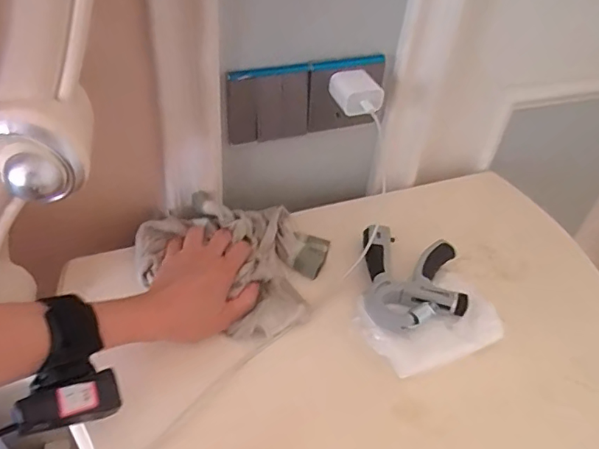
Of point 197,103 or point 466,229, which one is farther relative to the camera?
point 466,229

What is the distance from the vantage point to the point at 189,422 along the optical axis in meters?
0.422

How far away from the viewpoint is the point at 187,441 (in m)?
0.416

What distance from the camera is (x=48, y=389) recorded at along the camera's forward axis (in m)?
0.373

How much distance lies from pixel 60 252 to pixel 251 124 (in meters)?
0.262

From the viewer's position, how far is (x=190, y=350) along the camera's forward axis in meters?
0.451

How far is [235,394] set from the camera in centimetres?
44.4

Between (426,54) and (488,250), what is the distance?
232 mm

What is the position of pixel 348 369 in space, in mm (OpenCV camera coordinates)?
(44, 129, 464)

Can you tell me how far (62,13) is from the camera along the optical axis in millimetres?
340

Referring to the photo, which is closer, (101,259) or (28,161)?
(28,161)

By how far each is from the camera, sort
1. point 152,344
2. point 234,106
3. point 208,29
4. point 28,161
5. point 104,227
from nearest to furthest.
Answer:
1. point 28,161
2. point 152,344
3. point 208,29
4. point 234,106
5. point 104,227

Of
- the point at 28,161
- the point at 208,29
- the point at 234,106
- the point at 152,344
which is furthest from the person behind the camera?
the point at 234,106

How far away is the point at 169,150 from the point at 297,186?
17.0 centimetres

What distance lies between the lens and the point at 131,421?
40.8 cm

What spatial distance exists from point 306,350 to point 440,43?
0.355m

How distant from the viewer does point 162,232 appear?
0.549 m

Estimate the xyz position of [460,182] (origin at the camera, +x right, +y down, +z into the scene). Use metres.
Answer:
(0.212, -0.055, 0.685)

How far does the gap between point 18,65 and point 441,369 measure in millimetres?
417

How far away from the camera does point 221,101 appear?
0.530 metres

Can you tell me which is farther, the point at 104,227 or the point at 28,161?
the point at 104,227

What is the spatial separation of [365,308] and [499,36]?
1.144ft

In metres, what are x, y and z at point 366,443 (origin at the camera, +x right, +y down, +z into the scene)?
(0.056, 0.182, 0.431)
